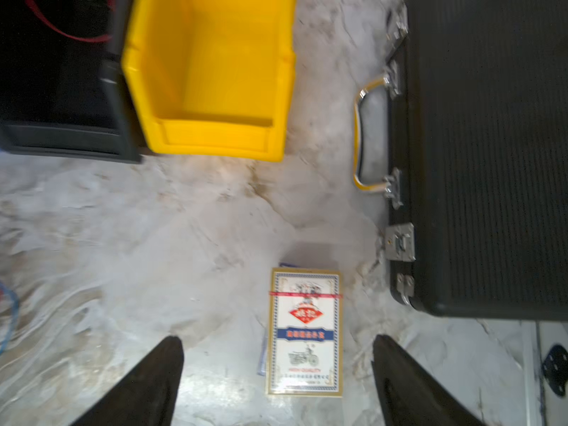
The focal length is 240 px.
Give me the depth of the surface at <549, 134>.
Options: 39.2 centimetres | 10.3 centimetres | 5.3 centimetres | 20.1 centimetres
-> 20.1 centimetres
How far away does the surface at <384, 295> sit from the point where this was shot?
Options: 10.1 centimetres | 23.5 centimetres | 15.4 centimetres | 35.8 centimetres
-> 23.5 centimetres
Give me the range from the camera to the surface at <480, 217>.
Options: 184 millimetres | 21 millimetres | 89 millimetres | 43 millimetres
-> 184 millimetres
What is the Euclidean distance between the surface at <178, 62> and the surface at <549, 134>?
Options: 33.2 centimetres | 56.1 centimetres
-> 33.2 centimetres
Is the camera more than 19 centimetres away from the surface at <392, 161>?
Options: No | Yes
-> Yes
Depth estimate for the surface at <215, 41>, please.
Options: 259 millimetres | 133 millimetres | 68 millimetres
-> 259 millimetres
